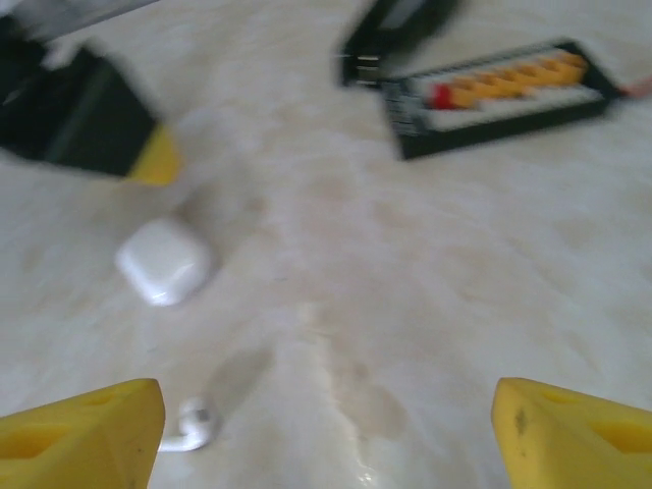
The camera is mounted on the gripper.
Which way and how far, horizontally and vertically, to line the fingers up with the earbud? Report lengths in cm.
left 6.2 centimeters; down 8.5 centimeters
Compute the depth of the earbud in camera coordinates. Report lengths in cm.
about 19.2 centimeters
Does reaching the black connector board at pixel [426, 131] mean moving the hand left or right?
right
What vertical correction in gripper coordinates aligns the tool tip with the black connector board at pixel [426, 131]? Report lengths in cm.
up 2.8 centimeters
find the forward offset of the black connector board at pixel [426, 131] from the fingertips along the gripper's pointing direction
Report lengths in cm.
about 19.7 centimeters
